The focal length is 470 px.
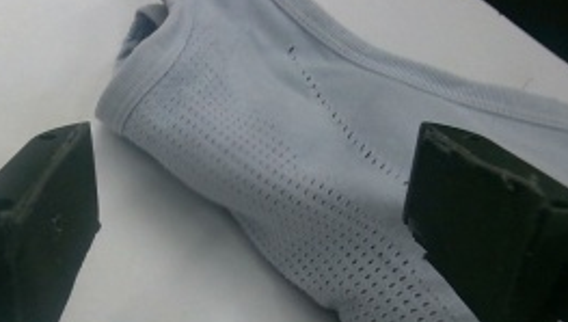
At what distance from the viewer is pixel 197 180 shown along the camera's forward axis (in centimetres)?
17.8

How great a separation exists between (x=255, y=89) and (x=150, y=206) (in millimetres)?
65

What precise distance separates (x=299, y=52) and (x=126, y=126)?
0.089m

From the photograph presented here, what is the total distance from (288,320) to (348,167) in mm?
64

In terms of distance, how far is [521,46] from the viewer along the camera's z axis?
0.413 m

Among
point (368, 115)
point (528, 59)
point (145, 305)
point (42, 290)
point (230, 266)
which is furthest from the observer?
point (528, 59)

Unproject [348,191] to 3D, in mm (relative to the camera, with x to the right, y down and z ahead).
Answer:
(22, 11, 172)

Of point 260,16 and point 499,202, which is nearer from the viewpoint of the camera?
point 499,202

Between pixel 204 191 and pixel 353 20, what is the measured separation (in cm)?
20.0

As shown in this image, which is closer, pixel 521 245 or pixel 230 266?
pixel 521 245

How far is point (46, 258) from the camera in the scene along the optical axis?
7.7cm

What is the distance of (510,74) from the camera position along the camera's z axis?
377 millimetres

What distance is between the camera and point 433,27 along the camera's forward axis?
1.230ft

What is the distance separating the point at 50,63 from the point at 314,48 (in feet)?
0.399

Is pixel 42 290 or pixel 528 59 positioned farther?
pixel 528 59

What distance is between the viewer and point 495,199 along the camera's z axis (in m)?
0.090

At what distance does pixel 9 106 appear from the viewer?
7.22 inches

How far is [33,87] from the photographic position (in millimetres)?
193

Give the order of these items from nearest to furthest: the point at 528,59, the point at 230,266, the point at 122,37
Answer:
the point at 230,266
the point at 122,37
the point at 528,59

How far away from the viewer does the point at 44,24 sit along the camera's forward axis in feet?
0.713

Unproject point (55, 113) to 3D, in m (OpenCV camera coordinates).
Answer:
(-0.098, -0.021, 0.191)

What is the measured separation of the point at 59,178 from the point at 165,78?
101mm

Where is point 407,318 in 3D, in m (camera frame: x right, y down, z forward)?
(0.042, 0.055, 0.167)
